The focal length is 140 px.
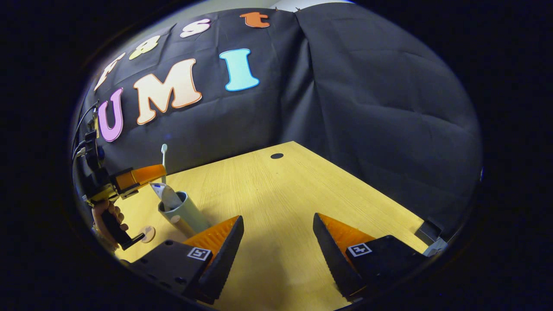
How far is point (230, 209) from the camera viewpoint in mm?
297

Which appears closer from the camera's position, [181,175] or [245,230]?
[245,230]

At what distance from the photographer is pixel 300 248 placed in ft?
0.59

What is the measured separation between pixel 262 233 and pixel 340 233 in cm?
17.1

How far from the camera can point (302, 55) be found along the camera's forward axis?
0.61 metres

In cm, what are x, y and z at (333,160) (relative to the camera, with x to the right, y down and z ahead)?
(35.1, 1.0, 80.3)

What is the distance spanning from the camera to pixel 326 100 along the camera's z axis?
68.0 cm

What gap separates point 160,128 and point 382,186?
1115 millimetres

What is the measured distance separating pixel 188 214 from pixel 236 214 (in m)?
0.11

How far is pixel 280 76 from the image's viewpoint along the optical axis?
2.073ft

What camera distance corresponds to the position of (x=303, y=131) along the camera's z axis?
2.577 feet

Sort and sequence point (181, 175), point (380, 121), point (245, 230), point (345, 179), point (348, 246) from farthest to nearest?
point (181, 175) → point (380, 121) → point (345, 179) → point (245, 230) → point (348, 246)

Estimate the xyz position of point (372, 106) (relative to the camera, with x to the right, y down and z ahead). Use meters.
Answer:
(0.403, -0.251, 0.440)

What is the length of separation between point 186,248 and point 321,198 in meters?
0.28

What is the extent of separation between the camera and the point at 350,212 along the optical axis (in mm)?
227

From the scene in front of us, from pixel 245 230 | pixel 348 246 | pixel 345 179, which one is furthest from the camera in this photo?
pixel 345 179

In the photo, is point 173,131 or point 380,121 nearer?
point 380,121

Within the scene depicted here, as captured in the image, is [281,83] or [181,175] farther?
[281,83]

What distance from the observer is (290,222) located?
240mm

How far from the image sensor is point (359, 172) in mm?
626

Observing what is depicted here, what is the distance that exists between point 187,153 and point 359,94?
0.87 metres

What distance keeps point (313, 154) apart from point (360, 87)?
41.8 centimetres

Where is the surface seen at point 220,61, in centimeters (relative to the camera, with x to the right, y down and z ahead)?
(-29.5, -59.1, 50.8)
